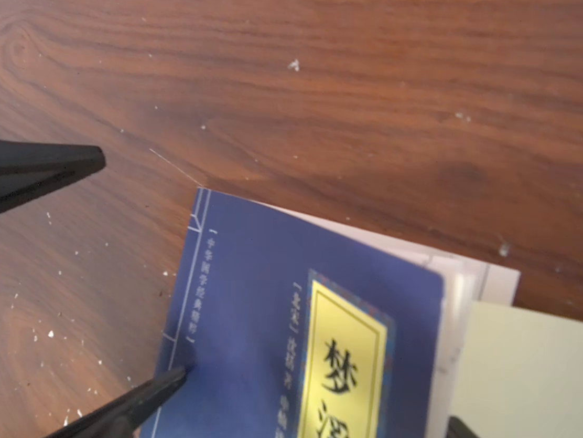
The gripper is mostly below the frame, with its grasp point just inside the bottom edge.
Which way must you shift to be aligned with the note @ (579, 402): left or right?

Right

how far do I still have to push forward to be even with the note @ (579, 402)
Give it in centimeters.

Approx. 0.6cm

